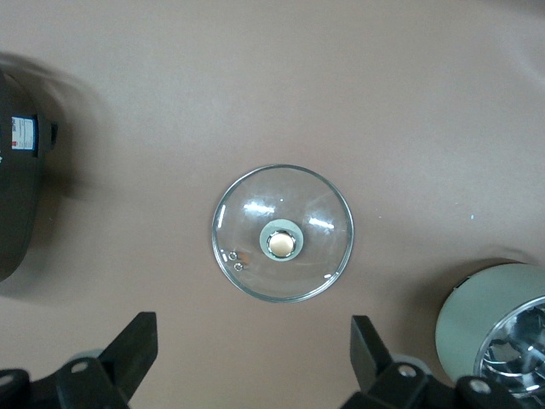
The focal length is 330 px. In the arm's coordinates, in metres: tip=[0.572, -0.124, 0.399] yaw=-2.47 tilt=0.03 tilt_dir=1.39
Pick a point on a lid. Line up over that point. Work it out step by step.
Lid: pixel (283, 229)
Going straight down, the gripper lands at: (274, 221)
Offset right in the image ≈ 0.013 m
Offset up in the image ≈ -0.011 m
Image right, in the arm's axes = (cos(yaw), sin(yaw)) = (cos(-2.47), sin(-2.47)) = (-0.783, -0.622)
Image up, in the arm's axes = (-sin(yaw), cos(yaw)) = (0.622, -0.783)
Move = offset right * image right + offset up * image up = 0.013 * (-0.783, -0.622) + (-0.011) * (0.622, -0.783) = (-0.017, 0.001) m
New position = tip + move = (0.572, -0.124) + (-0.017, 0.001) = (0.555, -0.123) m
Distance to move = sqrt((-0.017)^2 + 0.001^2) = 0.017 m
Lined up to begin with (within 0.02 m)? 0.017 < 0.02, so yes
